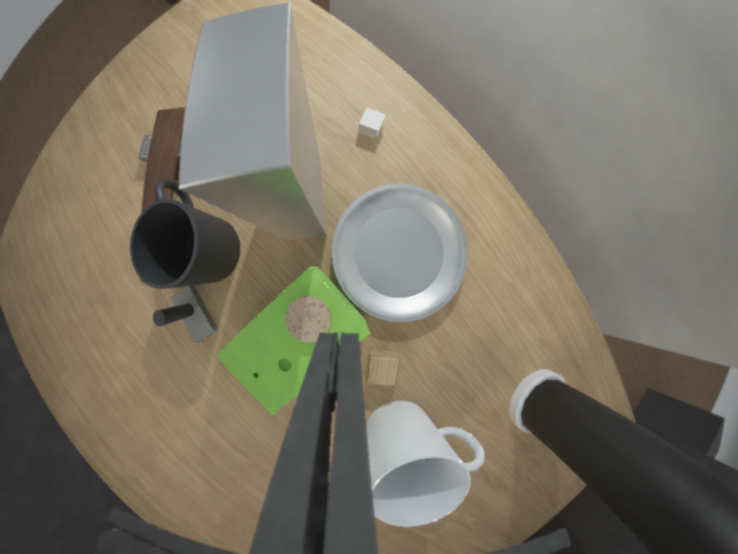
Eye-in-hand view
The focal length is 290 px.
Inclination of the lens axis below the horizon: 85 deg
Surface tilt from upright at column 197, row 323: 90 deg
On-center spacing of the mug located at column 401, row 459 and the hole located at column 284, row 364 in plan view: 15.6 cm
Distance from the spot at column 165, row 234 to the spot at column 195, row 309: 8.8 cm
